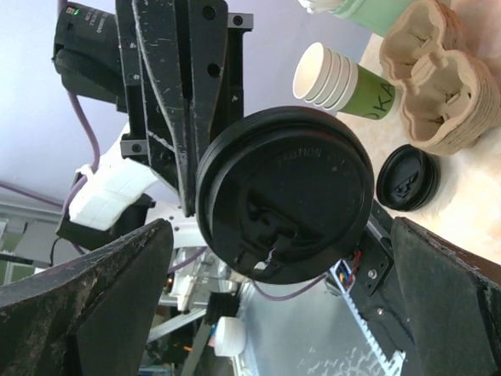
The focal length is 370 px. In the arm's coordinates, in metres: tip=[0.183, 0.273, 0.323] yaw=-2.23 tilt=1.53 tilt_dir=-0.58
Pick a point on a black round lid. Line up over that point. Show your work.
Black round lid: pixel (285, 180)
Where the gripper would land: (344, 240)
Error right in the image ≈ 0.010 m (measured parallel to the ground, though from here the point appears left of the landing spot)
Error up in the image ≈ 0.015 m
Image right, in the arm's axes = (cos(yaw), sin(yaw)) = (cos(-2.23), sin(-2.23)) = (-0.612, -0.790)
Image up, in the arm's axes = (-sin(yaw), cos(yaw)) = (0.790, -0.612)
Move = error right × image right + error up × image up = 0.010 × (-0.612, -0.790) + 0.015 × (0.790, -0.612) = (0.006, -0.017) m
Goal = tip + move = (0.183, 0.273) + (0.006, -0.017) = (0.189, 0.256) m
Distance to move = √(0.006² + (-0.017)²) = 0.018 m
Lined up before the move (within 0.02 m)? 0.018 < 0.02, so yes
